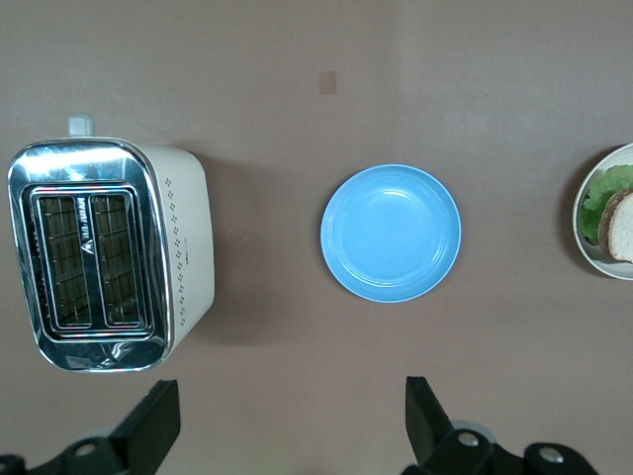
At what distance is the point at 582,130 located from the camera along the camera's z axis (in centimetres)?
53.5

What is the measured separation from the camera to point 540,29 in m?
0.512

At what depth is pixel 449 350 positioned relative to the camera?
0.596 m

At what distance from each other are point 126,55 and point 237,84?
158 mm

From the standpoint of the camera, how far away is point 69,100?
1.754ft

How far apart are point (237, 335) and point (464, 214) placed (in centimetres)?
38.8

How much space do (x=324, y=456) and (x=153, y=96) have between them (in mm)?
617

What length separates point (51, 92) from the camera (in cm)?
53.3

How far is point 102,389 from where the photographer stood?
0.612 meters

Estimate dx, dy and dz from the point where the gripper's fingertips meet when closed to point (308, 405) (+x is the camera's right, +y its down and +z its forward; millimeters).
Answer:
(-8, 201, 451)

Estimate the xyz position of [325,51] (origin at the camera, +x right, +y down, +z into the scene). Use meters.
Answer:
(0.008, -0.259, 0.521)

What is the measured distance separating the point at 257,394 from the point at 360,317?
0.209 meters

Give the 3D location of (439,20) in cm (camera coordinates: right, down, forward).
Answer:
(16.2, -29.8, 51.2)

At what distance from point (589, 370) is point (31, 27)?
0.960m

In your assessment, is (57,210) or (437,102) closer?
(57,210)

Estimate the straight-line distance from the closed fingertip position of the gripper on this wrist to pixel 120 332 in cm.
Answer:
31.4

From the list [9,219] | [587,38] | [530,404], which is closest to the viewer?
[587,38]

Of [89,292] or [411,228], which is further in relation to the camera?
[411,228]

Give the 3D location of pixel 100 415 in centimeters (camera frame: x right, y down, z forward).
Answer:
(-35.8, 28.3, 62.0)

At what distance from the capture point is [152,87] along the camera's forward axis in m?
0.530

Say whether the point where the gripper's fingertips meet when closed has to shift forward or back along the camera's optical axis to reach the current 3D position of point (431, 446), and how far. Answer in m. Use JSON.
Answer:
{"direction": "back", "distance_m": 0.050}

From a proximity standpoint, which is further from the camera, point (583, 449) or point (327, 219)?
point (583, 449)

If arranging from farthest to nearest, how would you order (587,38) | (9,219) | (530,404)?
(530,404) > (9,219) > (587,38)

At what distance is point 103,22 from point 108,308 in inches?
15.45

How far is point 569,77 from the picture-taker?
0.523 metres

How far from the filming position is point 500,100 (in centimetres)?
52.9

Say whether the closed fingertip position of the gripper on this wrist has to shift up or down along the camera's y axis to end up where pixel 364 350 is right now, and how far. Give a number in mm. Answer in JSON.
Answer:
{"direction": "down", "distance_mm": 108}
